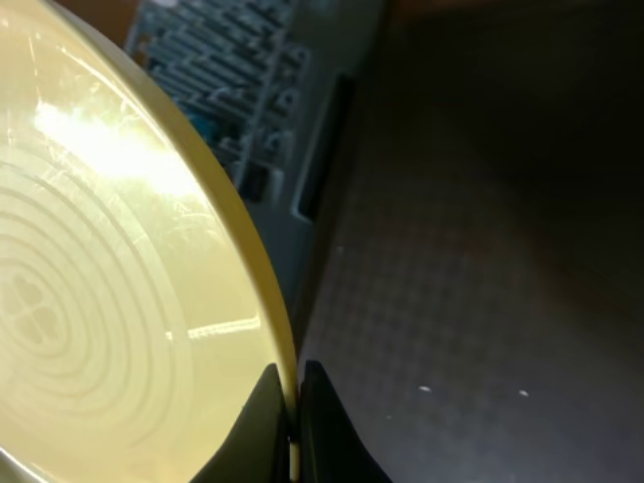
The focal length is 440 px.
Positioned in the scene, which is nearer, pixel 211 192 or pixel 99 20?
pixel 211 192

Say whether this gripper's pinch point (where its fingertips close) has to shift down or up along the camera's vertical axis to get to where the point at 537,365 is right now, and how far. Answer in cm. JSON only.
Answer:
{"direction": "down", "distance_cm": 4.2}

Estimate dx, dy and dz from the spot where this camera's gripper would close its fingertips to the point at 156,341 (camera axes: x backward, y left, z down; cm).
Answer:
(-0.2, 3.0, -1.2)

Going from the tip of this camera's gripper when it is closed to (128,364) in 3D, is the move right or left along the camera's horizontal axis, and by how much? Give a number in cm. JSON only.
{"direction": "left", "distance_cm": 3.9}

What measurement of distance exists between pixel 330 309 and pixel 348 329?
0.091ft

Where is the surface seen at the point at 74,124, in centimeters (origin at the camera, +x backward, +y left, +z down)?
(-8.2, 4.9, -2.3)

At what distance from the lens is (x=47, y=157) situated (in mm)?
87

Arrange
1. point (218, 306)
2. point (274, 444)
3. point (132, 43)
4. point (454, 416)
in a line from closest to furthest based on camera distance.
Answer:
point (274, 444) → point (218, 306) → point (454, 416) → point (132, 43)

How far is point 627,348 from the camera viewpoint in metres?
0.25

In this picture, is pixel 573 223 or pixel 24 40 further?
pixel 573 223

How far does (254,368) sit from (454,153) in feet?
0.97

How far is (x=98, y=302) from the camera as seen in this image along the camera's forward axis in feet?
0.32

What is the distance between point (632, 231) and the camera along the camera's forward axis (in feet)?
0.84

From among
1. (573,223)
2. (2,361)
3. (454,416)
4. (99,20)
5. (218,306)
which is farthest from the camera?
(99,20)

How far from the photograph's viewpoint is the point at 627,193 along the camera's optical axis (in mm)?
263

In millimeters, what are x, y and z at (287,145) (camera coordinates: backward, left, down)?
(-405, 33, -89)

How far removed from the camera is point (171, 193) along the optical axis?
81 mm

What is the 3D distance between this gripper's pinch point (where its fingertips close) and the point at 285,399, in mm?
18

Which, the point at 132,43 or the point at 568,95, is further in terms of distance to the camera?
the point at 132,43

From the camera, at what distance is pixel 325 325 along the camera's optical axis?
40.4cm

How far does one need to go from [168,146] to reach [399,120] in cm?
34.2

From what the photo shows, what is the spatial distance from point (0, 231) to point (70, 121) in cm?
3.9

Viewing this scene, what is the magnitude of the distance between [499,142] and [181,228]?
0.29 meters

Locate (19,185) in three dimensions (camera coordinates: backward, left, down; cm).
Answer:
(-9.2, 6.8, -1.2)

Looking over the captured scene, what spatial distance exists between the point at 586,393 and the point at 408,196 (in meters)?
0.18

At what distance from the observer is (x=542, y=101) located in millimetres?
308

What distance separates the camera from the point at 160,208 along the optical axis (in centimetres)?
8.3
